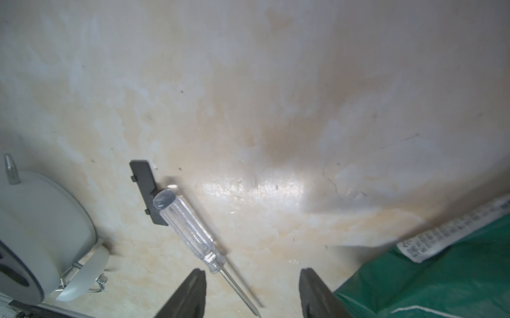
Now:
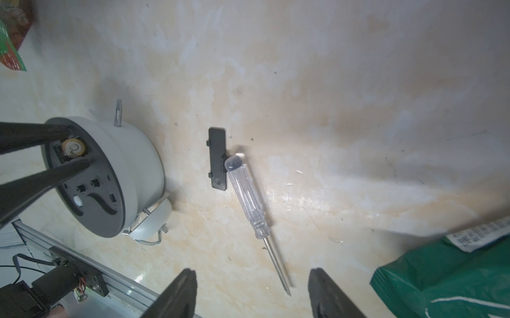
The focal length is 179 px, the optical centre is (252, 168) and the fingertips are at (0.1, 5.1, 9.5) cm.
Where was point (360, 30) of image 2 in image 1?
[262, 31]
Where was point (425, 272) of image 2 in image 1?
[379, 289]
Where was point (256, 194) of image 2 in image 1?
[201, 226]
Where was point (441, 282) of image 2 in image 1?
[396, 301]
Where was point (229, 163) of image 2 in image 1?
[157, 202]
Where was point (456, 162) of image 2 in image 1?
[394, 170]
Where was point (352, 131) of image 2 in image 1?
[281, 149]
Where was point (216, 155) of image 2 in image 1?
[145, 191]
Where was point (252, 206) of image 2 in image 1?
[200, 239]
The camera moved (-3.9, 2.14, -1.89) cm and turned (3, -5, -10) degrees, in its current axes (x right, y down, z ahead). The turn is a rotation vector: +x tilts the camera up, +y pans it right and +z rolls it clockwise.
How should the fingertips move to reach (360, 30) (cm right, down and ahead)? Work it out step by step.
Same point in image 1: (262, 31)
Lens distortion: small
Without the rotation = (262, 31) rotated by (-3, 5, 10) degrees = (299, 48)
Disparity in x = 299 - 360 = -61 px
Pixels from centre = 299 - 252 = 47 px
Depth = (focal length * move right - pixels from centre * move ahead) / disparity = (179 * (-3.9) - 47 * (-1.89)) / (-61) = (-698.1 - (-88.83)) / (-61) = -609.27 / (-61) = 10.0 cm
Right of the camera ≈ 6.0 cm
Down from the camera ≈ -7.3 cm
Offset = (right, down, depth) - fingertips = (6.0, -7.3, 10.0) - (0.1, 5.1, 9.5) = (5.9, -12.4, 0.5) cm
Would closing now pinch that exact spot? no
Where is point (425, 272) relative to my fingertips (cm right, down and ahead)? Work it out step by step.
Same point in image 1: (379, 289)
Lens distortion: small
Without the rotation = (379, 289) rotated by (-3, 5, 10) degrees = (383, 336)
Disparity in y = 336 - 272 = 64 px
Pixels from centre = 336 - 168 = 168 px
Depth = (focal length * move down - pixels from centre * move ahead) / disparity = (179 * 2.14 - 168 * (-1.89)) / 64 = (383.06 - (-317.52)) / 64 = 700.58 / 64 = 10.9 cm
Right of the camera ≈ 10.6 cm
Down from the camera ≈ 5.8 cm
Offset = (right, down, depth) - fingertips = (10.6, 5.8, 10.9) - (0.1, 5.1, 9.5) = (10.5, 0.7, 1.4) cm
Would closing now pinch that exact spot? no
